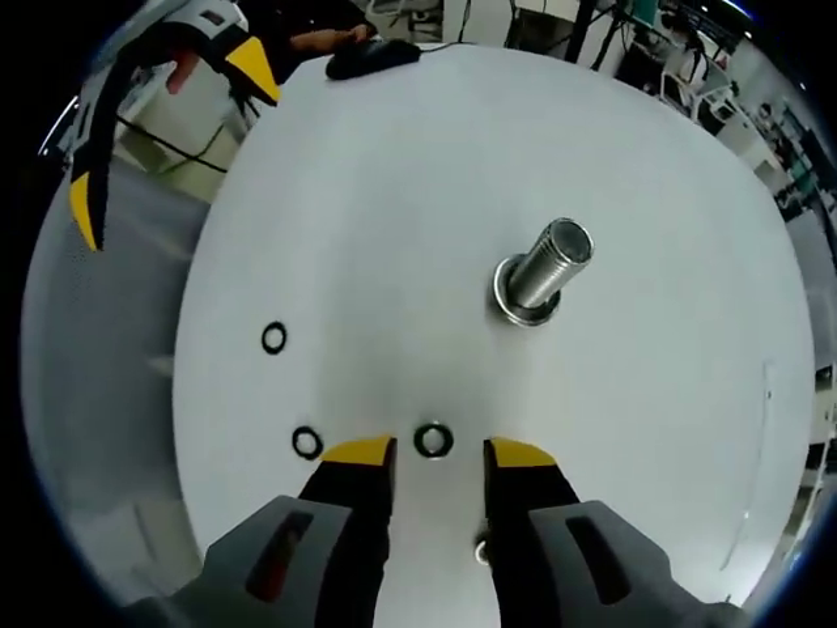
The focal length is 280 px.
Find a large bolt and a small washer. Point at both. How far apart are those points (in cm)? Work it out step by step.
Large bolt: pixel (530, 280), depth ≈ 10.3 cm
Small washer: pixel (428, 428), depth ≈ 12.7 cm
Gap across the image ≈ 7.9 cm
Depth gap = 12.7 - 10.3 = 2.4 cm
Distance = √(gap across the image² + depth gap²) = √(7.9² + 2.4²) = 8.3 cm
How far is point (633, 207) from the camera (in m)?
0.159
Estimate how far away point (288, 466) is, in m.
0.122
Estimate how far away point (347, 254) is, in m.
0.150
